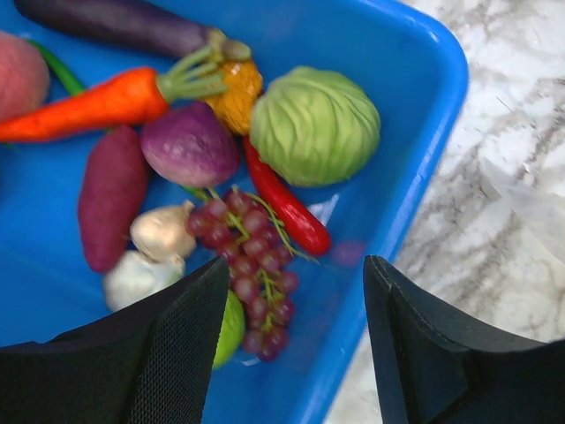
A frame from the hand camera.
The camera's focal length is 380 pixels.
Operator: Depth ordering question: the eggplant seen at (113,22) in front of the blue bin seen at (426,132) relative to the camera?
Robot: no
Operator: What is the distance between the camera and the pale garlic bulb seen at (161,231)? Use a full sentence.
Robot: The photo places the pale garlic bulb seen at (161,231) at a depth of 29.9 cm.
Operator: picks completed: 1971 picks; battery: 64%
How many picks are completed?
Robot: 1971 picks
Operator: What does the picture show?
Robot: A blue bin holding assorted toy-like fruits and vegetables, seen from above with dark gripper fingers at the bottom edge.
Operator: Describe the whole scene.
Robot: A blue bin sits on a white and grey marbled surface and holds an assortment of produce, including a carrot, a cabbage, a red chili and a bunch of grapes. Two dark gripper fingers reach in from the bottom of the view, one over the bin and one over its rim and the surface beside it. Something translucent lies on the marbled surface at the right.
